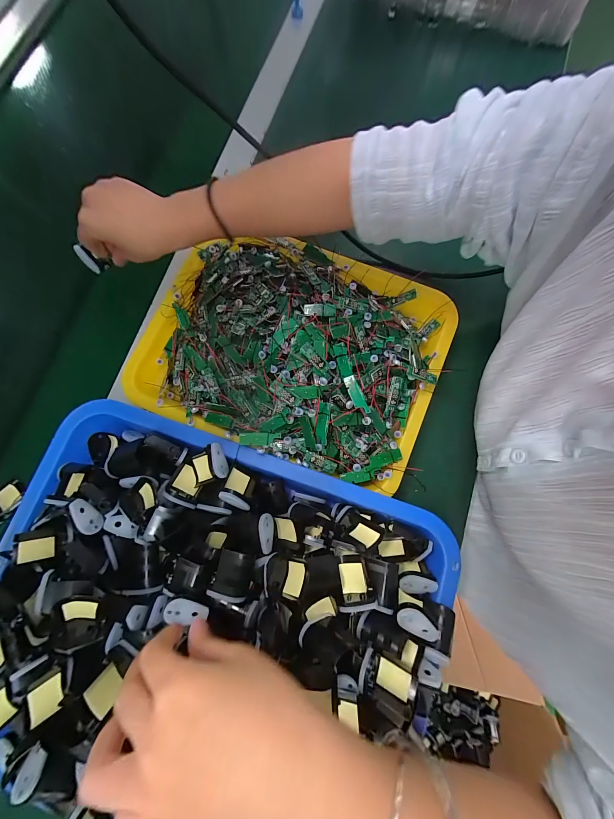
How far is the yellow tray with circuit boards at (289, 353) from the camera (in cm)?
33.0
